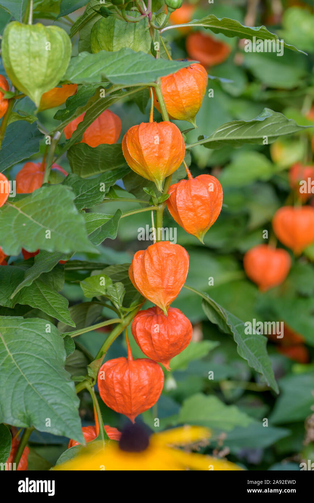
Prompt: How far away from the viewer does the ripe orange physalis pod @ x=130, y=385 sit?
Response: roughly 21.7 in

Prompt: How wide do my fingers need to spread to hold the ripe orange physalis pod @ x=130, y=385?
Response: roughly 1.9 in

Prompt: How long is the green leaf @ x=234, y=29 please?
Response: roughly 4.3 in

